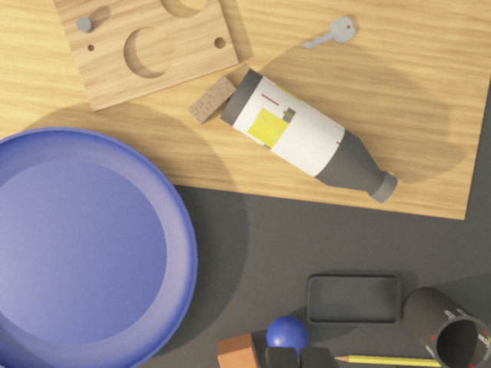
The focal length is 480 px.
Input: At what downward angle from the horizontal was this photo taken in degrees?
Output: 83
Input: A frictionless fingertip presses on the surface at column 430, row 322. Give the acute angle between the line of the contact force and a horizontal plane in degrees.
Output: 1
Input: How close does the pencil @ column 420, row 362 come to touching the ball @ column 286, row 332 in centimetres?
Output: 4.4
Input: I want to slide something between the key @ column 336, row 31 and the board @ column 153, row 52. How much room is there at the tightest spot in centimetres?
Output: 6.8
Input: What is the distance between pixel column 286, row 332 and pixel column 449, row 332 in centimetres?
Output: 17.7
